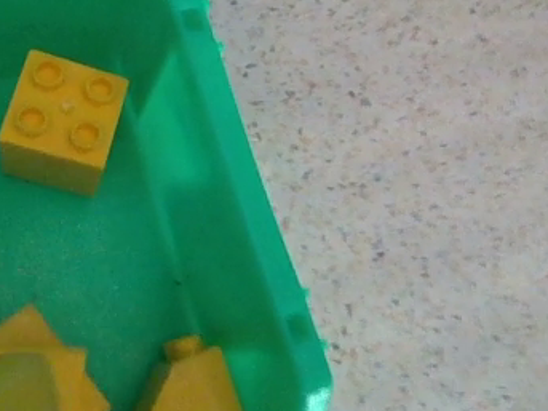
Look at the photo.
[INFO] grip width for the orange lego near [55, 136] (cm): 3
[INFO] the orange lego near [55, 136] camera depth (cm): 19
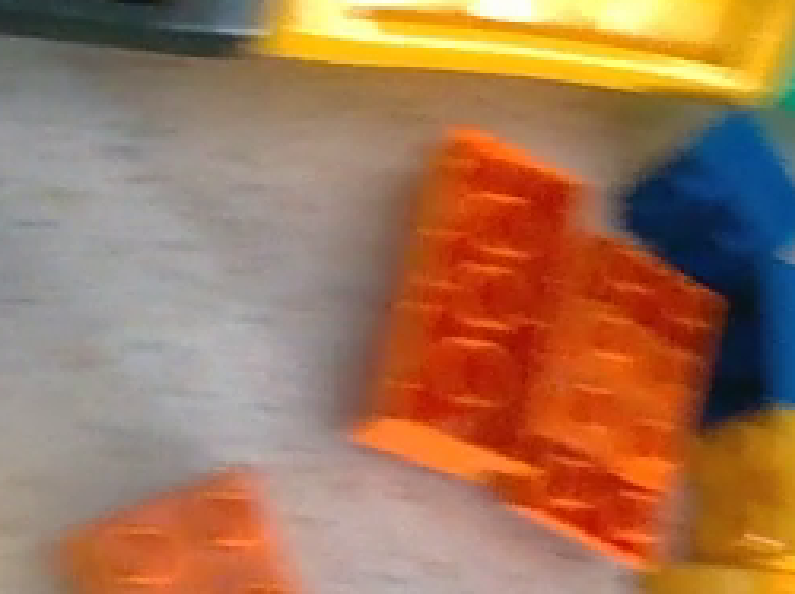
[INFO] the orange brick near [462, 360] camera depth (cm): 24
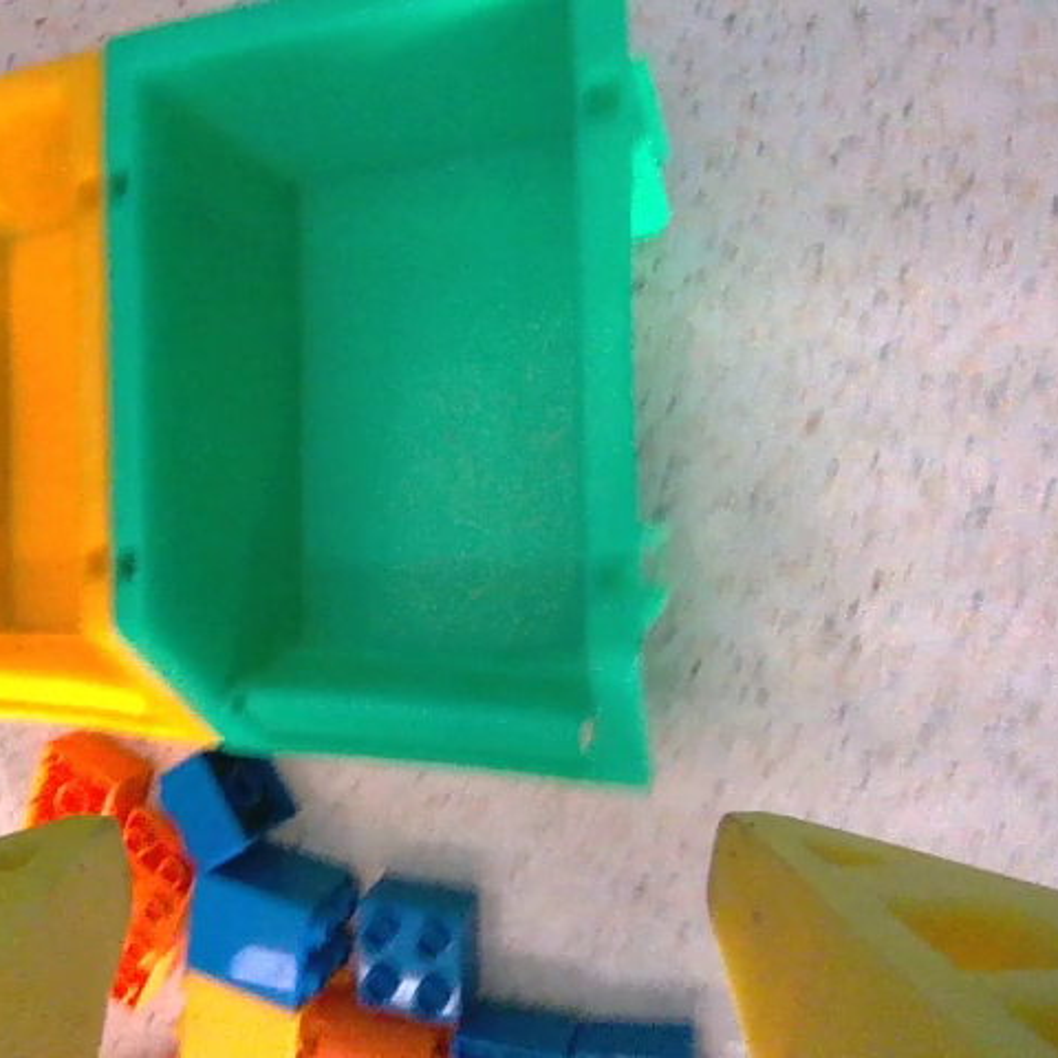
[INFO] the green bin camera depth (cm): 26
